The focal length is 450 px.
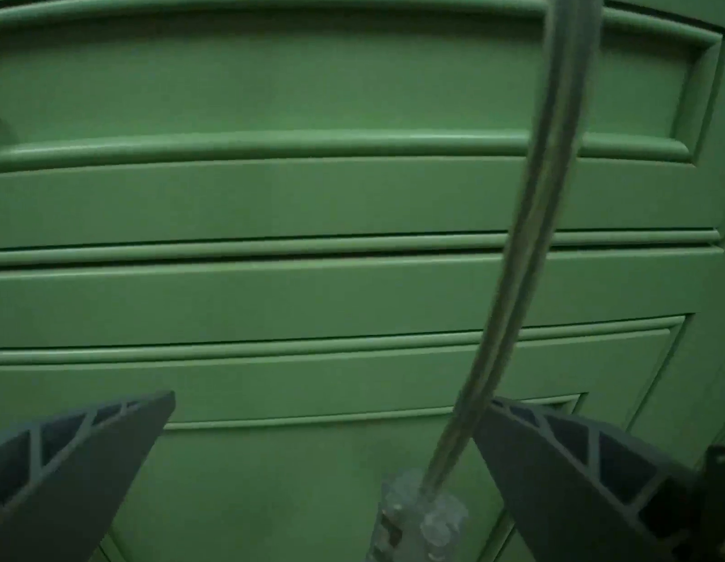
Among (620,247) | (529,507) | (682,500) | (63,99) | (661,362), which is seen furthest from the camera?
(661,362)

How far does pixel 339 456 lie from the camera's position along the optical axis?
0.248 meters

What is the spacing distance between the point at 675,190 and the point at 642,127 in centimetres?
3.4

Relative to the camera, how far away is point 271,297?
0.588ft

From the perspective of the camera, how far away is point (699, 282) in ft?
0.708

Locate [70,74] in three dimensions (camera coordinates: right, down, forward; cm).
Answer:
(-9.4, -6.8, 12.5)

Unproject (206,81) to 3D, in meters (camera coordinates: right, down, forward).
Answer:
(-0.050, -0.065, 0.135)

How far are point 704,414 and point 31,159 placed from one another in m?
0.406

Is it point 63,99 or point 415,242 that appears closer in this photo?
point 63,99

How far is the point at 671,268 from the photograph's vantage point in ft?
0.678

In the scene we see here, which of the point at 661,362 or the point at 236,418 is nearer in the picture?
the point at 236,418

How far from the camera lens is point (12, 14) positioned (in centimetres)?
10.8

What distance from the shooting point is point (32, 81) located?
0.123 metres

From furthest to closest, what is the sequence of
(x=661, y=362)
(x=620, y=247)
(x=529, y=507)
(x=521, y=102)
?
(x=661, y=362) → (x=620, y=247) → (x=521, y=102) → (x=529, y=507)

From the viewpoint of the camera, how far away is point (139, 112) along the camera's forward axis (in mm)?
137

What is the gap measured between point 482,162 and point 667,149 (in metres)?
0.083

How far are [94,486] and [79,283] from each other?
111 mm

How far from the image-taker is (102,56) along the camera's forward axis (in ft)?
0.407

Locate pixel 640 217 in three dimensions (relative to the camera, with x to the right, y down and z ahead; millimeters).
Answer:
(120, -27, 187)

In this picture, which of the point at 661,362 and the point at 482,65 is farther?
the point at 661,362

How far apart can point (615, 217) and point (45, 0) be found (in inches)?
8.81

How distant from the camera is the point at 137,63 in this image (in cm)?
12.8

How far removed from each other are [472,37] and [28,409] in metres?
0.255
